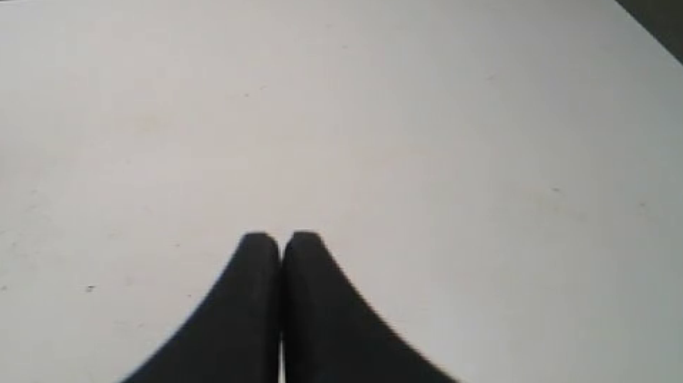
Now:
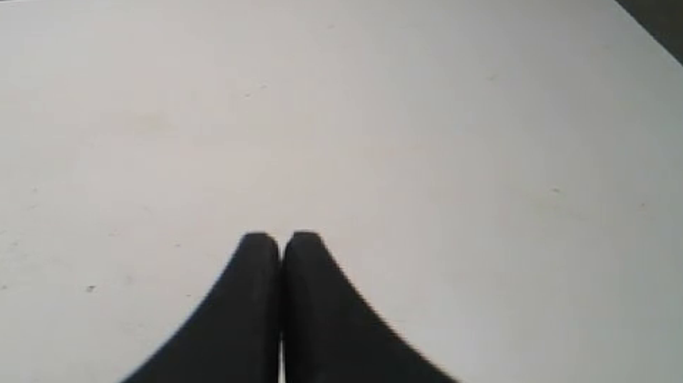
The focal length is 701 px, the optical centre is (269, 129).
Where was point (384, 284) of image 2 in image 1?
[382, 283]
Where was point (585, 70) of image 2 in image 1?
[583, 70]
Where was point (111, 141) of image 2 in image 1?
[110, 141]
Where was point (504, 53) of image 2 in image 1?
[502, 53]
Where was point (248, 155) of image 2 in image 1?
[247, 156]
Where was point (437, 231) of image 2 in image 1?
[435, 231]
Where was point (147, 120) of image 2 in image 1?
[146, 120]
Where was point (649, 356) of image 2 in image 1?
[646, 356]
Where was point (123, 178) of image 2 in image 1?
[122, 178]
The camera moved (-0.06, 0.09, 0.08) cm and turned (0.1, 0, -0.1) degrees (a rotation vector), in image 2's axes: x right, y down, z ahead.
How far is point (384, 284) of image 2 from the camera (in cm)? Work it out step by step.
In image 1: (382, 283)
Lens distortion: small
With the camera's turn undone = (382, 283) rotated by (-0.1, 0, 0.1) degrees = (382, 284)
Shift in x = 382 - 384 = -2 px, too small to triangulate
Estimated depth ≈ 35.3 cm
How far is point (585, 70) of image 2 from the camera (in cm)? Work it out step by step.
In image 1: (583, 70)
Lens distortion: small
With the camera's turn undone = (583, 70) rotated by (-0.1, 0, 0.1) degrees = (583, 72)
Shift in x = 583 - 585 = -2 px, too small to triangulate
Estimated depth ≈ 50.4 cm
